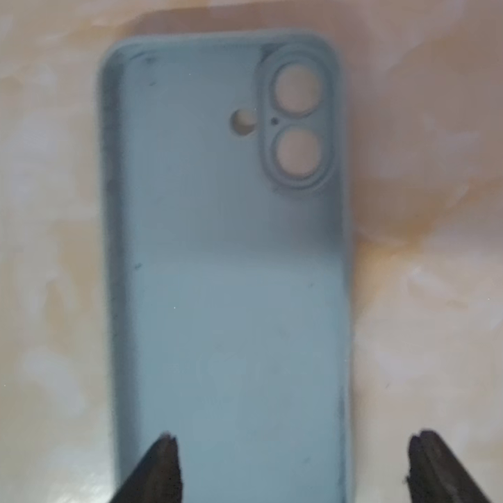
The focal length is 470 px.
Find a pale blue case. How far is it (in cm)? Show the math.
Position in the image: (226, 237)
Endpoints: (109, 304), (349, 293)
Size in pixels = √((349 - 109)² + (304 - 293)²) = 240 px
True size ≈ 7.5 cm
Depth = focal length × true size / size in pixels = 470 × 7.5 / 240 = 14.7 cm
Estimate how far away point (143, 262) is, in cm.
14.5
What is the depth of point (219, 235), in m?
0.14
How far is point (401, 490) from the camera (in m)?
0.14
